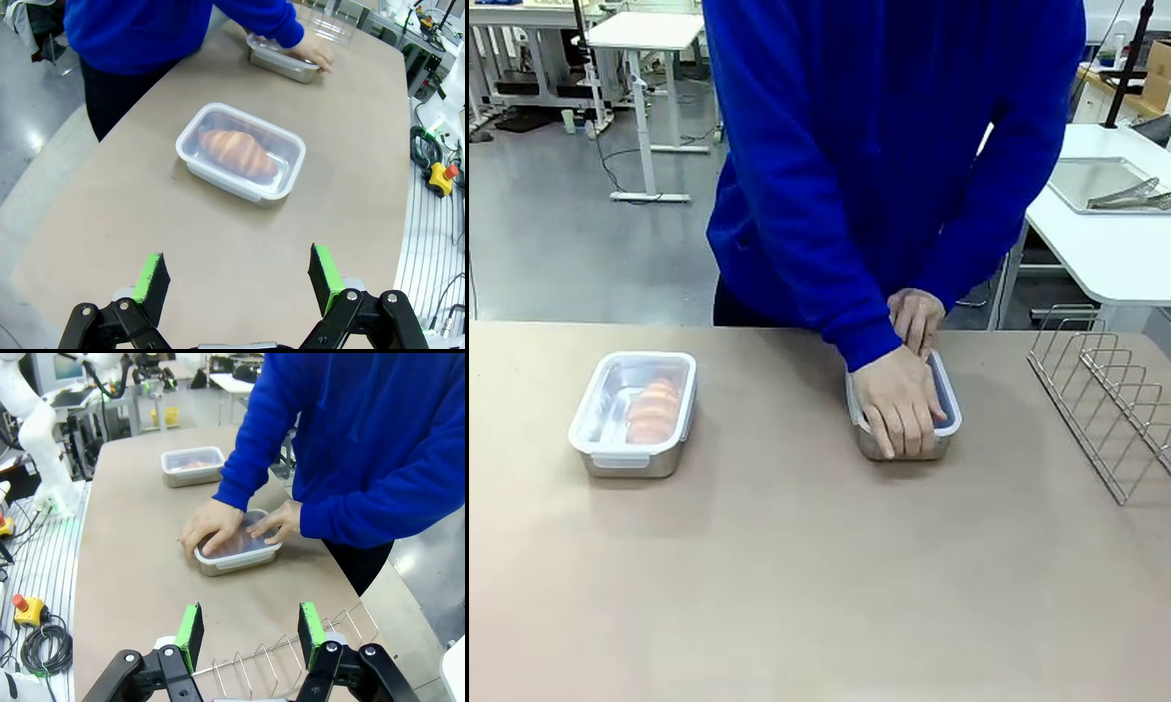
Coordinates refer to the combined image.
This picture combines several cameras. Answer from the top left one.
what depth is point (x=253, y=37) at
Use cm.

58 centimetres

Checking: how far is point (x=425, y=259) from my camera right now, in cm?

54 centimetres

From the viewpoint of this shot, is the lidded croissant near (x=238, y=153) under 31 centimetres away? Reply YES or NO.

NO

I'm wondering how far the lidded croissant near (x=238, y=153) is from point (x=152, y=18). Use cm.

32 centimetres

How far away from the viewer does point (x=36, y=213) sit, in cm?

125 centimetres

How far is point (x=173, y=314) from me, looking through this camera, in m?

0.33 metres

